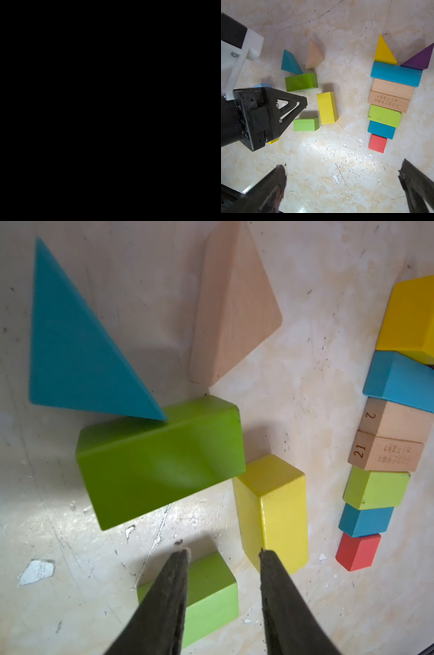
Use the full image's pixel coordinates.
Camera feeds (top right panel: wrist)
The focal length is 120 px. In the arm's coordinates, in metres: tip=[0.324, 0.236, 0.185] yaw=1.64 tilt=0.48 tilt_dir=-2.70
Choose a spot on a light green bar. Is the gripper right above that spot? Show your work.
Light green bar: at (384, 116)
Going straight down, the gripper lands at: (358, 126)
Error right in the picture ≈ 0.051 m
Error up in the picture ≈ 0.025 m
Picture right, in the arm's axes = (cos(yaw), sin(yaw)) = (cos(1.64), sin(1.64)) = (-0.069, 0.998)
Picture up, in the arm's axes = (-sin(yaw), cos(yaw)) = (-0.998, -0.069)
Move = error right × picture right + error up × picture up = 0.051 × (-0.069, 0.998) + 0.025 × (-0.998, -0.069) = (-0.028, 0.049) m
Target = tip + move = (0.324, 0.236) + (-0.028, 0.049) = (0.296, 0.285) m
Distance to move = √((-0.028)² + 0.049²) = 0.056 m
Lined up (within 0.02 m)? 0.056 ≥ 0.02, so no
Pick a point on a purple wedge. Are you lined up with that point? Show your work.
Purple wedge: at (420, 58)
Going straight down, the gripper lands at: (358, 126)
Error right in the picture ≈ 0.108 m
Error up in the picture ≈ 0.122 m
Picture right, in the arm's axes = (cos(yaw), sin(yaw)) = (cos(1.64), sin(1.64)) = (-0.069, 0.998)
Picture up, in the arm's axes = (-sin(yaw), cos(yaw)) = (-0.998, -0.069)
Move = error right × picture right + error up × picture up = 0.108 × (-0.069, 0.998) + 0.122 × (-0.998, -0.069) = (-0.129, 0.099) m
Target = tip + move = (0.324, 0.236) + (-0.129, 0.099) = (0.195, 0.335) m
Distance to move = √((-0.129)² + 0.099²) = 0.163 m
Lined up (within 0.02 m)? 0.163 ≥ 0.02, so no
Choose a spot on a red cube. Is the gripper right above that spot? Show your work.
Red cube: at (377, 143)
Going straight down, the gripper lands at: (358, 126)
Error right in the picture ≈ 0.038 m
Error up in the picture ≈ -0.028 m
Picture right, in the arm's axes = (cos(yaw), sin(yaw)) = (cos(1.64), sin(1.64)) = (-0.069, 0.998)
Picture up, in the arm's axes = (-sin(yaw), cos(yaw)) = (-0.998, -0.069)
Move = error right × picture right + error up × picture up = 0.038 × (-0.069, 0.998) + (-0.028) × (-0.998, -0.069) = (0.025, 0.040) m
Target = tip + move = (0.324, 0.236) + (0.025, 0.040) = (0.349, 0.276) m
Distance to move = √(0.025² + 0.040²) = 0.047 m
Lined up (within 0.02 m)? 0.047 ≥ 0.02, so no
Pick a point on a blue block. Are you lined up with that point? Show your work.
Blue block: at (381, 130)
Going straight down, the gripper lands at: (358, 126)
Error right in the picture ≈ 0.046 m
Error up in the picture ≈ -0.002 m
Picture right, in the arm's axes = (cos(yaw), sin(yaw)) = (cos(1.64), sin(1.64)) = (-0.069, 0.998)
Picture up, in the arm's axes = (-sin(yaw), cos(yaw)) = (-0.998, -0.069)
Move = error right × picture right + error up × picture up = 0.046 × (-0.069, 0.998) + (-0.002) × (-0.998, -0.069) = (-0.001, 0.046) m
Target = tip + move = (0.324, 0.236) + (-0.001, 0.046) = (0.323, 0.282) m
Distance to move = √((-0.001)² + 0.046²) = 0.046 m
Lined up (within 0.02 m)? 0.046 ≥ 0.02, so no
